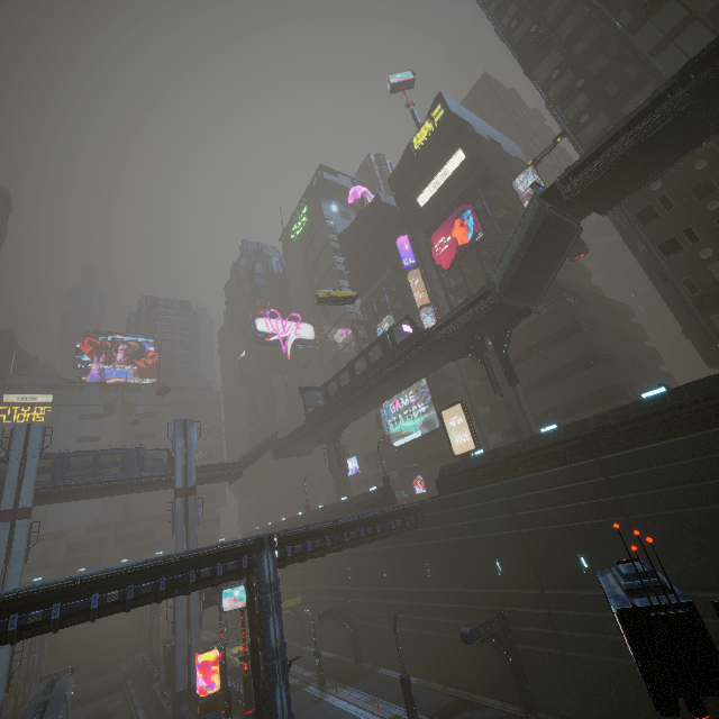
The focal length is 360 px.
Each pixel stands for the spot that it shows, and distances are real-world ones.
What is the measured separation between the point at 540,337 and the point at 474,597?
22.0 m

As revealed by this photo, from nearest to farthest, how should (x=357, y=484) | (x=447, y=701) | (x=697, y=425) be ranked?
(x=697, y=425)
(x=447, y=701)
(x=357, y=484)

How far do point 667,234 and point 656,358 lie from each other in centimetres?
1810

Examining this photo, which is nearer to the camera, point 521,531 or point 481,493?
point 521,531

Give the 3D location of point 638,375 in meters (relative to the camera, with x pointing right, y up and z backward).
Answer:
(24.67, -1.44, -31.77)

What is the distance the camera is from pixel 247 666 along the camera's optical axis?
24578 millimetres

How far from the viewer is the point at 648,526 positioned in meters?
16.5

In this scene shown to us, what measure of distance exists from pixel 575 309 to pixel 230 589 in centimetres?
3507

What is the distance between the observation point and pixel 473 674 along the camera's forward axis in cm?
2377

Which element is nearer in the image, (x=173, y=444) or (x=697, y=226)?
(x=697, y=226)

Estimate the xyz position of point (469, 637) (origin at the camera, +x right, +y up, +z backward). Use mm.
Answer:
(6046, -15348, -19844)

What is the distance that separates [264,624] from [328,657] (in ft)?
77.0

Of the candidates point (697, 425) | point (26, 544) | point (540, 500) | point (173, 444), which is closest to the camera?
point (697, 425)

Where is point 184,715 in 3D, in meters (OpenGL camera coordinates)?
(-13.30, -27.08, -27.38)

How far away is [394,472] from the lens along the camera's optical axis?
2111 inches

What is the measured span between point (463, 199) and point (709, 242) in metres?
22.7

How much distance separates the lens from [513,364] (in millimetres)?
35625

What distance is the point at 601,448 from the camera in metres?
18.7

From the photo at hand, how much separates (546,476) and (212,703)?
106ft

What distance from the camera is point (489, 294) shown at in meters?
25.5

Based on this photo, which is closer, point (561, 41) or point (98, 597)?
point (98, 597)

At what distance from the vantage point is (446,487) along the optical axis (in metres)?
26.9

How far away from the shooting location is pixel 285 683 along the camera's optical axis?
1845 centimetres
